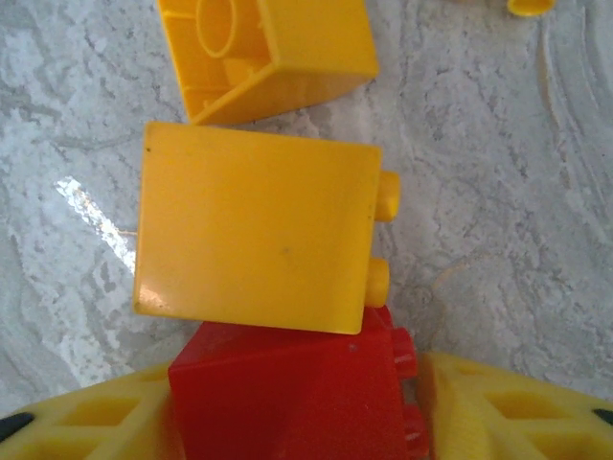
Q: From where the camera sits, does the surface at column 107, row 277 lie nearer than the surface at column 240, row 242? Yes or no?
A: no
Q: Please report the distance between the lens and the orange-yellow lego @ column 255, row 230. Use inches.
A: 2.4
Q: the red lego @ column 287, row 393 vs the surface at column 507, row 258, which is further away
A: surface at column 507, row 258
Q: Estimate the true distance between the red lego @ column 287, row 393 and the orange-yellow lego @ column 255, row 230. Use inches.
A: 1.1
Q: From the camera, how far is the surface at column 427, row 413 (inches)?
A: 3.4
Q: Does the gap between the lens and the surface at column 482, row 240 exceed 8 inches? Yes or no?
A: no
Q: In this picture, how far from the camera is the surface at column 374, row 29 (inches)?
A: 3.5
